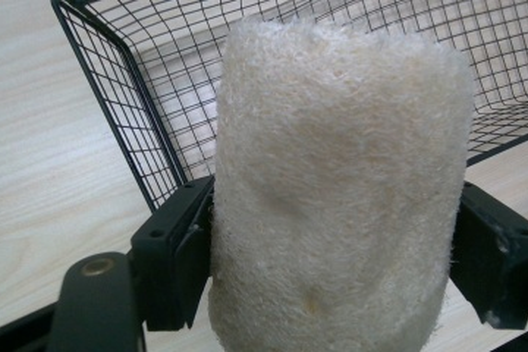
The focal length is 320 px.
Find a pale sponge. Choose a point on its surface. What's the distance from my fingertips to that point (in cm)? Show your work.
Where the fingertips would meet: pixel (320, 197), depth ≈ 11.4 cm
Pale sponge: pixel (346, 101), depth ≈ 5.7 cm
Forward = object depth - fingertip depth = 5.7 - 11.4 = -5.7 cm
Right of the fingertips ≈ 0.0 cm
Down from the fingertips ≈ -2.1 cm
Total distance = √(forward² + right² + down²) = √((-5.7)² + 0.0² + (-2.1)²) = 6.1 cm
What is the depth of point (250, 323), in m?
0.073
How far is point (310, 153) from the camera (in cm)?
6.1
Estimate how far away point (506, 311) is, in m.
0.069
